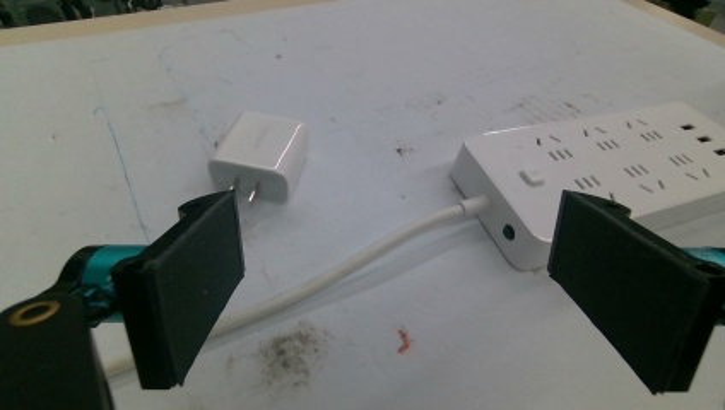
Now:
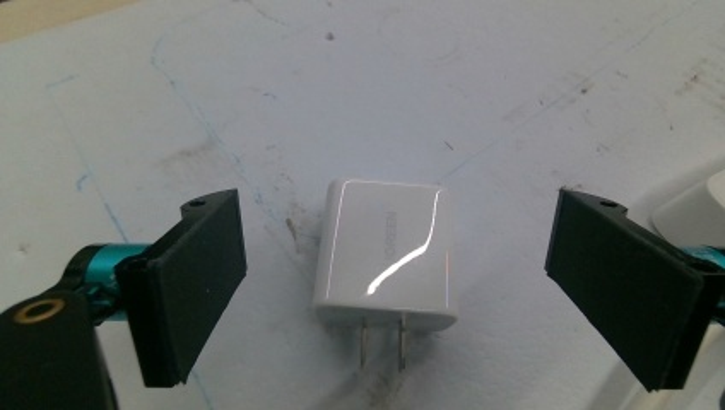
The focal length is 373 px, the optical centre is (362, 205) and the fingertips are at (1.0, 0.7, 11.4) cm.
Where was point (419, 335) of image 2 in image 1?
[274, 202]
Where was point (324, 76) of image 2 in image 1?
[266, 76]
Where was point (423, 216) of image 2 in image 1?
[284, 134]
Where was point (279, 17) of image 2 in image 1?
[249, 43]
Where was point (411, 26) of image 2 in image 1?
[335, 56]
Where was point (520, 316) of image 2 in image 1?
[342, 205]
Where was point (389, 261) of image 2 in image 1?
[254, 149]
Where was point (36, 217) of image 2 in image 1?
[65, 123]
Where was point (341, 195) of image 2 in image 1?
[240, 118]
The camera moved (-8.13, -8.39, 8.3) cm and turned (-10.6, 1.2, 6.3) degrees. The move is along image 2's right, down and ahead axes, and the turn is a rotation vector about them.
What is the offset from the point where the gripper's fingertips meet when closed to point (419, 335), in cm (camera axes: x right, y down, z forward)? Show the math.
Match in image 1: (274, 202)
Lens distortion: small
Without the rotation = (274, 202) rotated by (10.6, -1.2, -6.3) degrees = (261, 142)
Disparity in y = 142 − 335 = -193 px
Pixels from centre = 142 − 205 = -63 px
Depth = (focal length × move down − pixels from centre × move ahead) ÷ disparity = (373 × (-8.39) − (-63) × 8.3) ÷ (-193) = (-3129.47 − (-522.9)) ÷ (-193) = -2606.57 ÷ (-193) = 13.5 cm
Right of the camera = (x − centre x) × depth ÷ focal length = (419 − 362) × 13.5 ÷ 373 = 2.1 cm
Down from the camera = (y − centre y) × depth ÷ focal length = (335 − 205) × 13.5 ÷ 373 = 4.7 cm
From the fingertips = (right, down, depth) − fingertips = (2.1, 4.7, 13.5) − (1.0, 0.7, 11.4) = (1.1, 4.0, 2.1) cm
Would the fingertips close on that exact spot? no
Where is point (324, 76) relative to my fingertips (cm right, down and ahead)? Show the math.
Match in image 1: (266, 76)
Lens distortion: small
Without the rotation = (266, 76) rotated by (10.6, -1.2, -6.3) degrees = (230, 5)
Disparity in x = 230 − 324 = -94 px
Pixels from centre = 230 − 362 = -132 px
Depth = (focal length × move right − pixels from centre × move ahead) ÷ disparity = (373 × (-8.13) − (-132) × 8.3) ÷ (-94) = (-3032.49 − (-1095.6)) ÷ (-94) = -1936.89 ÷ (-94) = 20.6 cm
Right of the camera = (x − centre x) × depth ÷ focal length = (324 − 362) × 20.6 ÷ 373 = -2.1 cm
Down from the camera = (y − centre y) × depth ÷ focal length = (76 − 205) × 20.6 ÷ 373 = -7.1 cm
From the fingertips = (right, down, depth) − fingertips = (-2.1, -7.1, 20.6) − (1.0, 0.7, 11.4) = (-3.1, -7.8, 9.2) cm
Would the fingertips close on that exact spot? no
